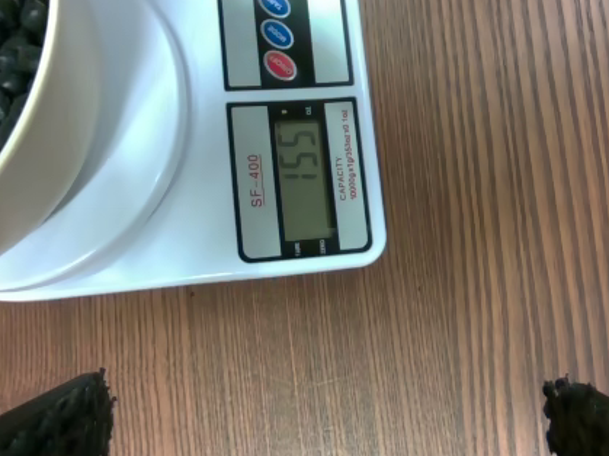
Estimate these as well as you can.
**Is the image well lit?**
Yes, the scene is brightly lit and the main objects are easy to see.

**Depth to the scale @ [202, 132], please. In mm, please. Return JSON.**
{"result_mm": 202}

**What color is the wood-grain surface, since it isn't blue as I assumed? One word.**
Brown

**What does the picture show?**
A white digital scale holding a white bowl of small dark items sits on a brown wood-grain surface, with black gripper tips at the bottom corners.

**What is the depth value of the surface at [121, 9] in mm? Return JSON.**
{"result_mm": 196}

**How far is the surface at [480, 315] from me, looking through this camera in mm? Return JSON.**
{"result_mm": 209}

